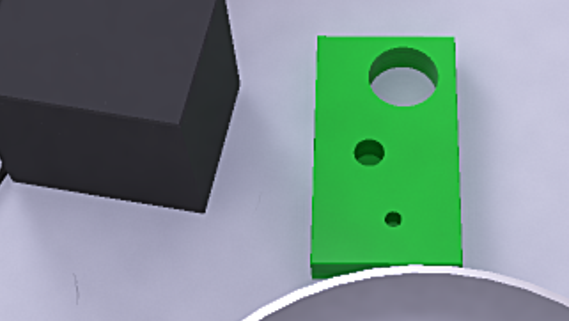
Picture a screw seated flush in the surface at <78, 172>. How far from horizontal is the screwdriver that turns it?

0 degrees.

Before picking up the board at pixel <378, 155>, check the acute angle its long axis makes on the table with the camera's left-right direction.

88 degrees.

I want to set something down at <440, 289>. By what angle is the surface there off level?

79 degrees.

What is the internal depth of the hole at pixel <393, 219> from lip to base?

0.9 centimeters.

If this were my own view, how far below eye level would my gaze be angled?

61 degrees.

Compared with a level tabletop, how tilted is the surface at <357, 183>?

0 degrees.

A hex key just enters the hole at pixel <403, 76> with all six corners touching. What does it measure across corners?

2.7 centimeters.

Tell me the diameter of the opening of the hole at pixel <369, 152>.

1.1 centimeters.

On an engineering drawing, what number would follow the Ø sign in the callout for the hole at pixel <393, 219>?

0.6 centimeters.

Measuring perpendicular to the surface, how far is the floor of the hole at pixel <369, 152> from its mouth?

1.2 centimeters.

